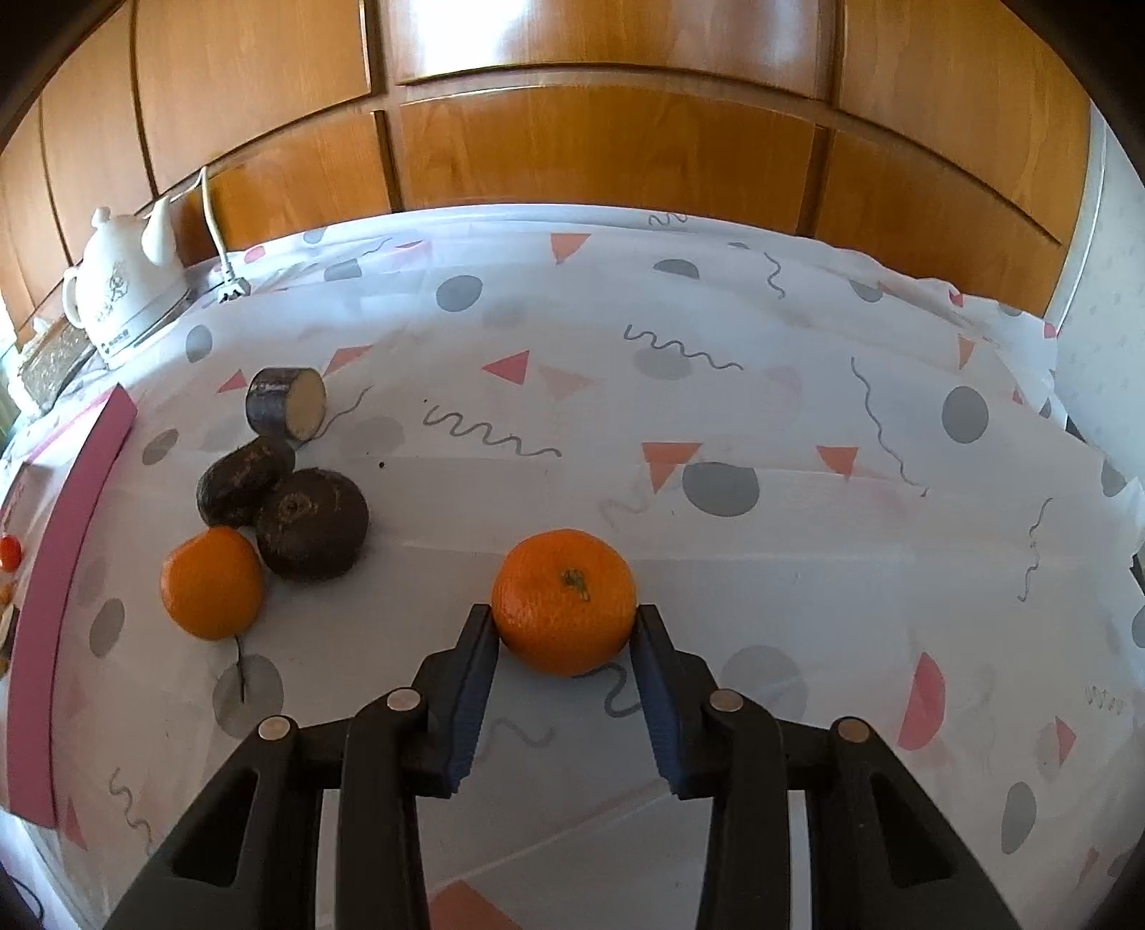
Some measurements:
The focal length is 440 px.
(1) To wedge a folded napkin into the gap between the tangerine at <564, 599> and the dark round root, which side of the tangerine at <564, 599> should it go against, from the camera's view: left or right?
Solution: left
(2) As the camera sees it, on which side, left or right, is the dark round root free to be touched without a sideways swipe also catching the tangerine at <564, 599>?
Solution: left
